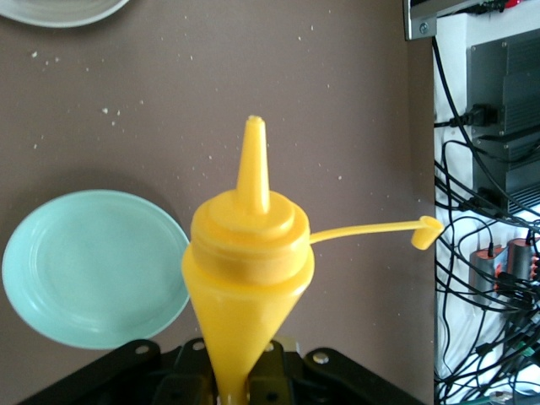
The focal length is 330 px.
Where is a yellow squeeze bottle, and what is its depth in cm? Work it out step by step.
Pixel: (248, 265)
Opposite edges: (192, 235), (302, 292)
Size in pixels = √((302 − 192)² + (292 − 235)²) = 124 px
Actual size ≈ 3.7 cm
Depth = focal length × actual size / size in pixels = 330 × 3.7 / 124 = 9.8 cm
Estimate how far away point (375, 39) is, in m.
0.398
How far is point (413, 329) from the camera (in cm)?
56.6
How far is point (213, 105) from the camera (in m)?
0.370
